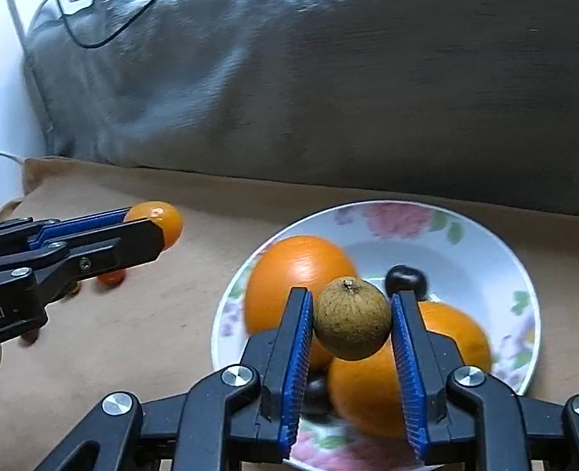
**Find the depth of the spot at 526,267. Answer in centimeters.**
approximately 21.8 cm

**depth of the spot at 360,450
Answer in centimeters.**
approximately 16.1 cm

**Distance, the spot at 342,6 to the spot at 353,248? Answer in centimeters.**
approximately 15.4 cm

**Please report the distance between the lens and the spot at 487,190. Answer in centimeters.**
approximately 24.6 cm

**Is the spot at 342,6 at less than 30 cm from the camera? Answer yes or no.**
yes

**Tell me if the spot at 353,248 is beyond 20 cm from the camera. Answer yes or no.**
yes

